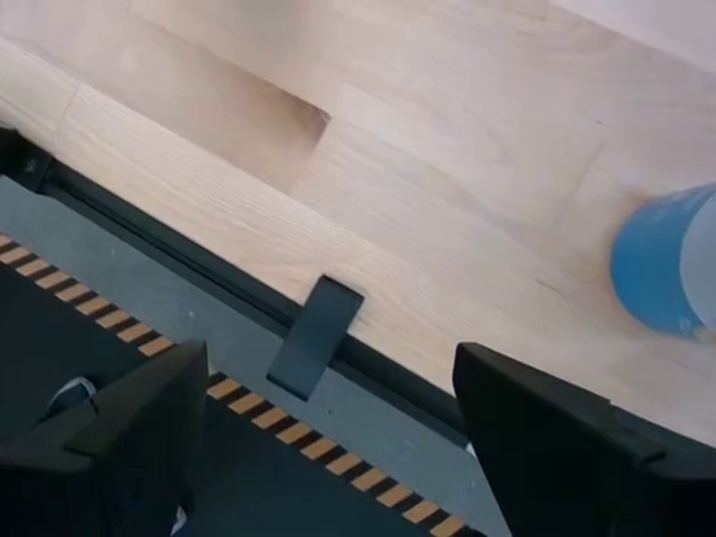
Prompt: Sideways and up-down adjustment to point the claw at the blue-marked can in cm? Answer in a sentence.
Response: I'd say 12.8 centimeters to the right and 0.6 centimeters up.

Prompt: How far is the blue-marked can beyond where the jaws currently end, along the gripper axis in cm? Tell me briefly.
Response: Around 6.2 centimeters forward.

